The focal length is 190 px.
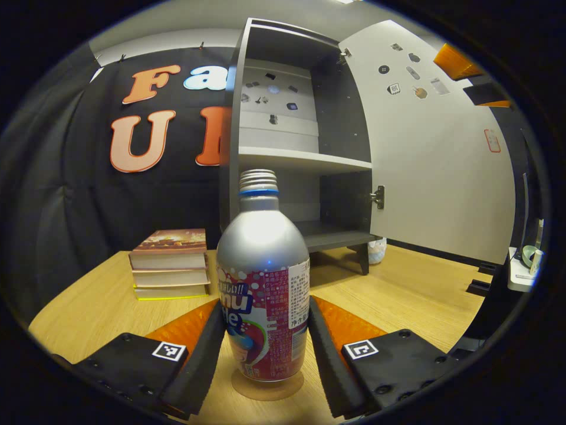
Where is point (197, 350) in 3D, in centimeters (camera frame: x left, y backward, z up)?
(4.1, -6.4, -8.1)

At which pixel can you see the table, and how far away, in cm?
(406,294), 34.2 cm

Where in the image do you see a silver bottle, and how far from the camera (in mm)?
(263, 283), 100 mm

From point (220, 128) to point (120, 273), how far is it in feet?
2.355

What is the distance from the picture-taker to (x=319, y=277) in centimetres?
48.2

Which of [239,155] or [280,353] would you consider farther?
[239,155]

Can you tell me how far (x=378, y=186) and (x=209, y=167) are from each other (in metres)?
0.612

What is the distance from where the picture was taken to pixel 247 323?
3.96 inches

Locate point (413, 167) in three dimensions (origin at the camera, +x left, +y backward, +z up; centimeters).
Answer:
(-28.9, -33.1, 11.2)

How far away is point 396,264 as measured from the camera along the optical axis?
53.9cm

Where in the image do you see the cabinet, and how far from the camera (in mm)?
(295, 159), 374 mm

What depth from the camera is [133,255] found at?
0.282 metres

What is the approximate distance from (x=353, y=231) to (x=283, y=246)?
1.431 ft

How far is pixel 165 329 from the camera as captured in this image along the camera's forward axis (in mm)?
78

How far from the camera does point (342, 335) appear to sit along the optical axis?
0.082 m

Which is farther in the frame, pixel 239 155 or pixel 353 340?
pixel 239 155

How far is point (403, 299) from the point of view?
12.77 inches

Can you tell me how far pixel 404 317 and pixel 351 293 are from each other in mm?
152

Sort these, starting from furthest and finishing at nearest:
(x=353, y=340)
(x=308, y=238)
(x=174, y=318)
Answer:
(x=308, y=238) > (x=174, y=318) > (x=353, y=340)

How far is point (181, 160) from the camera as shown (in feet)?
2.143

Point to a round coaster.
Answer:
[269, 391]
